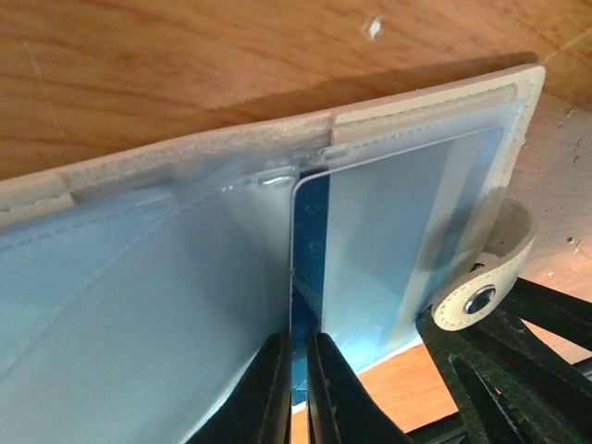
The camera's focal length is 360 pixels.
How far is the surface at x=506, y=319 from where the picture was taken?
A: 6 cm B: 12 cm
B
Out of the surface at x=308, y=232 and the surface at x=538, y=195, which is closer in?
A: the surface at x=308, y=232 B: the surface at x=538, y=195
A
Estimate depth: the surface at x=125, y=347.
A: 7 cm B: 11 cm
A
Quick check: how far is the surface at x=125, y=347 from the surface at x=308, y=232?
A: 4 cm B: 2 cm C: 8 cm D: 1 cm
A
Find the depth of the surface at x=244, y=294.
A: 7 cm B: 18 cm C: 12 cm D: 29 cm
A
